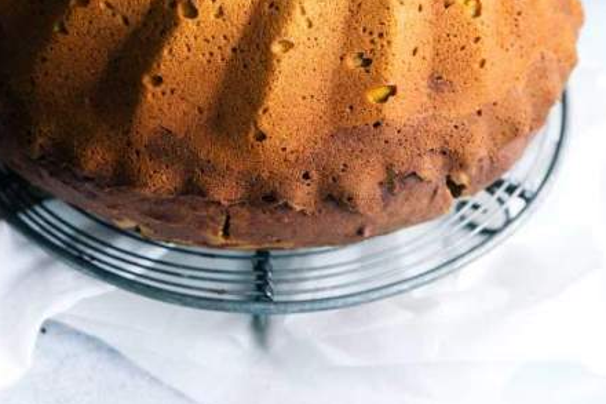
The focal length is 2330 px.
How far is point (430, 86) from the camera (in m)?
0.837
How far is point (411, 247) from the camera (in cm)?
89.1
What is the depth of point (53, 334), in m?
0.891
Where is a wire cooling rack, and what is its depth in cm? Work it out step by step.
Pixel: (273, 266)
Opposite edges: (10, 222), (532, 208)
Size in the image = √((532 − 10)² + (222 − 208)²) = 522 px
Actual size ≈ 19.8 cm
Depth = focal length × actual size ÷ size in the image = 2330 × 19.8 ÷ 522 = 88.4 cm
